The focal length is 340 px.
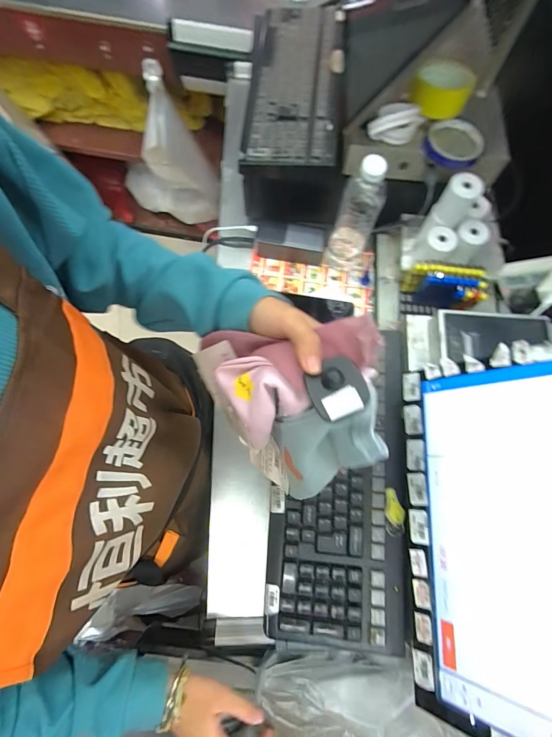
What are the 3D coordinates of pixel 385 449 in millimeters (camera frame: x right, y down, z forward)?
(81, 61, 248)

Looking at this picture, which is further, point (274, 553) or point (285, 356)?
point (274, 553)

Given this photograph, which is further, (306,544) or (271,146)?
(271,146)

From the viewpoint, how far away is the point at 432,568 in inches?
13.08

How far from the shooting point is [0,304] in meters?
0.21

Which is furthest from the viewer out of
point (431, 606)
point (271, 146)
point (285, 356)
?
point (271, 146)

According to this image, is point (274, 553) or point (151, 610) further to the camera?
point (151, 610)

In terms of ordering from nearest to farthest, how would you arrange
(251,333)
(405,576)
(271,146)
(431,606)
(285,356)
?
1. (285,356)
2. (251,333)
3. (431,606)
4. (405,576)
5. (271,146)

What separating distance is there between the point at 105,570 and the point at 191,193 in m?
1.44

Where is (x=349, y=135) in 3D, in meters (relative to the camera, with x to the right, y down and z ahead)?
(0.111, -0.345, 0.516)

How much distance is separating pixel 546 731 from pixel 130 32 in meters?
1.48

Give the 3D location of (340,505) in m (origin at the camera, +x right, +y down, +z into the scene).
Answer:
(0.080, 0.170, 0.412)

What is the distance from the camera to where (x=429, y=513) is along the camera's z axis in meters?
0.35

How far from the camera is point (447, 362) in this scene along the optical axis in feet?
1.20

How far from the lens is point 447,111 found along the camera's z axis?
0.52 metres

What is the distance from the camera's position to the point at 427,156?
0.53 meters

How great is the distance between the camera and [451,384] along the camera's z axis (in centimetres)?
36.5

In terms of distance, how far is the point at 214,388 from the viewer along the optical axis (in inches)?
14.22

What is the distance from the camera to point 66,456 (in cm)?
24.0

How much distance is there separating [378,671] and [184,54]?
4.456ft

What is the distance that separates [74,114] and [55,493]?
166.5 centimetres

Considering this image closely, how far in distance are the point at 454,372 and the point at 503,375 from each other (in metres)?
0.05

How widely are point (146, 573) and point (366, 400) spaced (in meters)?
0.41
